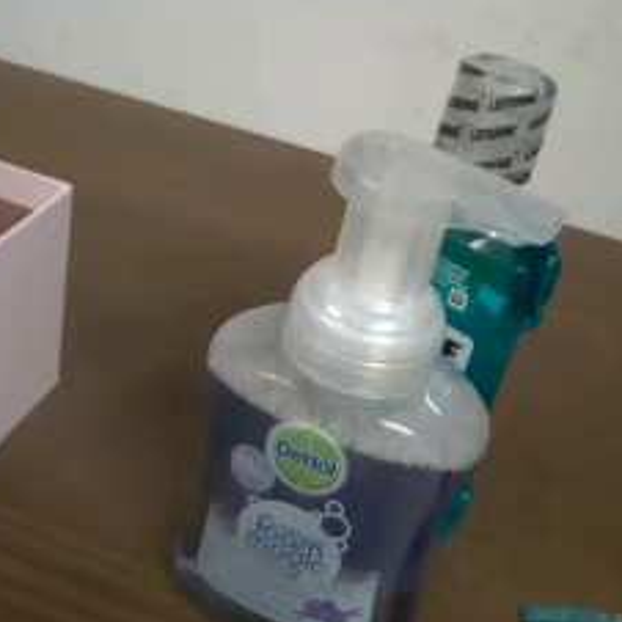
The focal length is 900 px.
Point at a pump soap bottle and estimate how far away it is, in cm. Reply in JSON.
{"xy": [348, 425], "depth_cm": 23.6}
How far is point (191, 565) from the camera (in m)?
0.29
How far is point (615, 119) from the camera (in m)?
0.59
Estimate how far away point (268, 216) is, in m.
0.54
